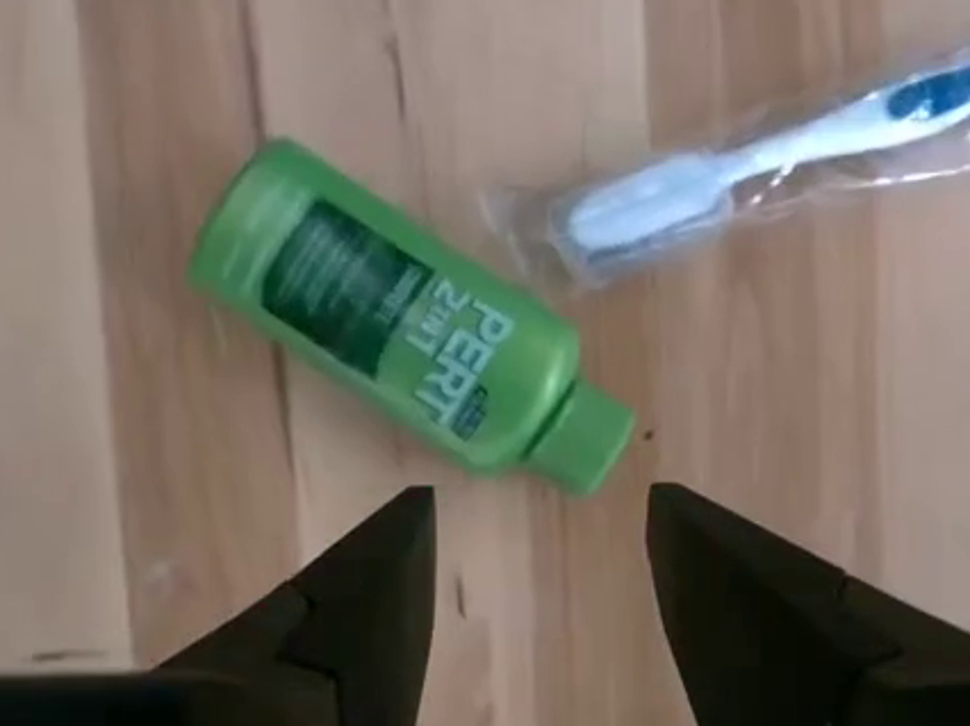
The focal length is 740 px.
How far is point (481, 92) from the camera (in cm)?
16.8
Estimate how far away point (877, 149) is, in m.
0.166
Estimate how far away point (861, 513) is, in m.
0.171
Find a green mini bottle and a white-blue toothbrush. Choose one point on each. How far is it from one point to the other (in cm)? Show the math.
Green mini bottle: at (344, 281), depth: about 14.6 cm
White-blue toothbrush: at (654, 205), depth: about 16.2 cm
Gap in the image plane: about 6.8 cm
Depth gap = 16.2 - 14.6 = 1.6 cm
Distance = sqrt(gap in the image plane^2 + depth gap^2) = sqrt(6.8^2 + 1.6^2) = 7.0 cm
